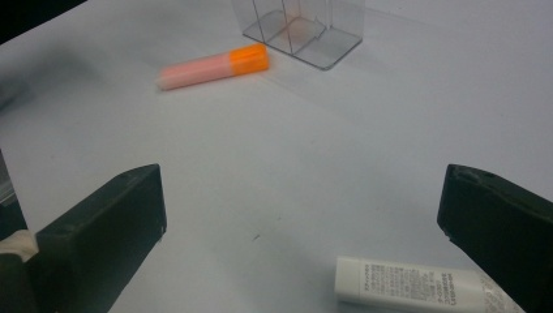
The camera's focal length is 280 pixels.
What would you say the width of the orange highlighter located at 243,61 is? (Unit: centimeters) Roughly is fine. Format: JSON
Answer:
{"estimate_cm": 2}
Which sits in front relative to the camera, the small white tube located at 398,286 or the orange highlighter located at 243,61? Format: JSON
Answer:
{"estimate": "small white tube"}
Tell me how long the orange highlighter located at 243,61 is, end to end. (Unit: centimeters) Roughly is fine. Format: JSON
Answer:
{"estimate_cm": 11}
